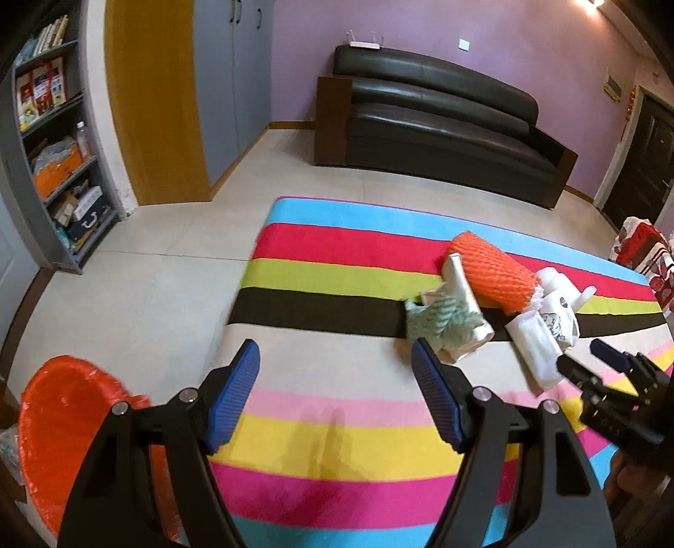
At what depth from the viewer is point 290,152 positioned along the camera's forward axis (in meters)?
1.545

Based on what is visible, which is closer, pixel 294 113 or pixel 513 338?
pixel 513 338

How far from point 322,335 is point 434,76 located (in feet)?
6.559

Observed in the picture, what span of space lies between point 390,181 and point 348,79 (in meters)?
0.613

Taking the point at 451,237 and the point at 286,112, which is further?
the point at 286,112

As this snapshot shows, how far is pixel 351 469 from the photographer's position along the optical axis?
0.505ft

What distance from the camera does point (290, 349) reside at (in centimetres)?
21.8

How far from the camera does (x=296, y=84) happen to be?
1634 millimetres

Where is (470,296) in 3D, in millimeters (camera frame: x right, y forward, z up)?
(118, 207, -17)

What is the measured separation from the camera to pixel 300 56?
144.2 cm

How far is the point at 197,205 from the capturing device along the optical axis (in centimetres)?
109.6

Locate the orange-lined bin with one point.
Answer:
(63, 421)

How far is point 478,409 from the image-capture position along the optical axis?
0.217 feet

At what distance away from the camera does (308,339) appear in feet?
0.743

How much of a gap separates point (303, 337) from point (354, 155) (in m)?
1.360

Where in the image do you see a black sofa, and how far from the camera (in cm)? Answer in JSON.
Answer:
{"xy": [442, 122], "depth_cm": 123.1}

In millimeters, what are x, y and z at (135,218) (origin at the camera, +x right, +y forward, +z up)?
(-1038, 1023, 304)

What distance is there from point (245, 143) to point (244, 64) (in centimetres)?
52.5

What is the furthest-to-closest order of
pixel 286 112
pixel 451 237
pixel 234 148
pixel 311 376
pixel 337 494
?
pixel 286 112 → pixel 234 148 → pixel 451 237 → pixel 311 376 → pixel 337 494
